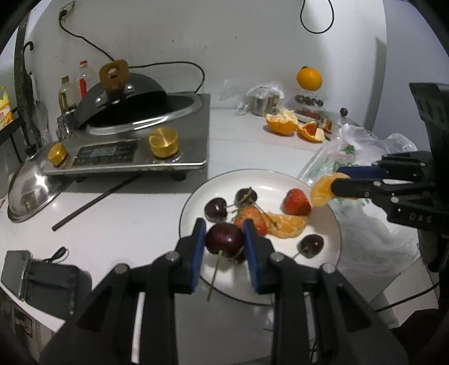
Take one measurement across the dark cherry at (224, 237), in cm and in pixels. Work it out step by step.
Physical size ≈ 2.0 cm
Opposite edges: (221, 251), (229, 223)
Size in pixels = √((229 - 221)² + (251 - 223)²) = 29 px
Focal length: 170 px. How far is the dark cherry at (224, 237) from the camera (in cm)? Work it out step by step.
Distance from the camera = focal length × physical size / size in pixels = 170 × 2.0 / 29 = 11.7 cm
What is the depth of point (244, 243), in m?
0.106
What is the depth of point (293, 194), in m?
0.204
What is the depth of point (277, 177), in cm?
24.2
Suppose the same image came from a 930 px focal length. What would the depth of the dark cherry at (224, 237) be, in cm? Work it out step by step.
Distance from the camera = focal length × physical size / size in pixels = 930 × 2.0 / 29 = 64.1 cm
